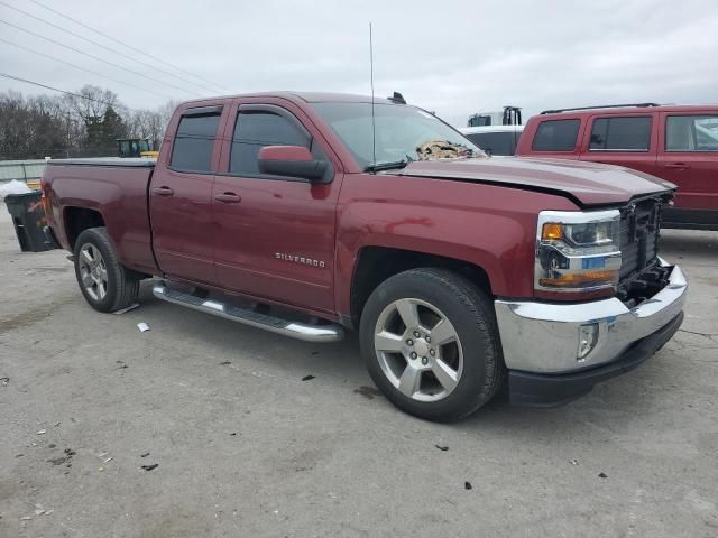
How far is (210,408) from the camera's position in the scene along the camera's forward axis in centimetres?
351

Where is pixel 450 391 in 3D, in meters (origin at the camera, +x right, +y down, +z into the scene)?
(0.49, 0.66, 3.06)

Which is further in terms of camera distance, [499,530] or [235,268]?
[235,268]

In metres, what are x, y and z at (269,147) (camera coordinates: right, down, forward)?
(-0.52, -0.72, 3.38)

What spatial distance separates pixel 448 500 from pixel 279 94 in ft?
9.13

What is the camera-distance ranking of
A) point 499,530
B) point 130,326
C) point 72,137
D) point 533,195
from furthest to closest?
point 72,137, point 130,326, point 533,195, point 499,530

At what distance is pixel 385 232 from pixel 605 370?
1320mm

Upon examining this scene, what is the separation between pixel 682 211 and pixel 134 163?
21.6 feet

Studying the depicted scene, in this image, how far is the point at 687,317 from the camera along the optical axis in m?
4.88

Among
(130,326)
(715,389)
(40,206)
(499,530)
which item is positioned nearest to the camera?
(499,530)

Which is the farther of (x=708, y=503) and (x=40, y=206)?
(x=40, y=206)

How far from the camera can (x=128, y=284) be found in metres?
5.42

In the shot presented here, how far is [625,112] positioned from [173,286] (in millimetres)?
6275

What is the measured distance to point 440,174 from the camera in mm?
3143

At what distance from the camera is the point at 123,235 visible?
500 cm

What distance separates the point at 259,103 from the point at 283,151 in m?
0.85

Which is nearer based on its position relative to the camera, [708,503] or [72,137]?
[708,503]

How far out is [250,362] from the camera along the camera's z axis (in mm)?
4219

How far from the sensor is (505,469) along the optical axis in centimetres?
278

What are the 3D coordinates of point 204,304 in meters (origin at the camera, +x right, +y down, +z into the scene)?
(-1.16, 0.27, 4.33)

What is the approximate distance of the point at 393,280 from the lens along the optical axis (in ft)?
10.6

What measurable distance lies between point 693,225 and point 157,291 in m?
6.55

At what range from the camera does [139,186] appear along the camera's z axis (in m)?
4.74
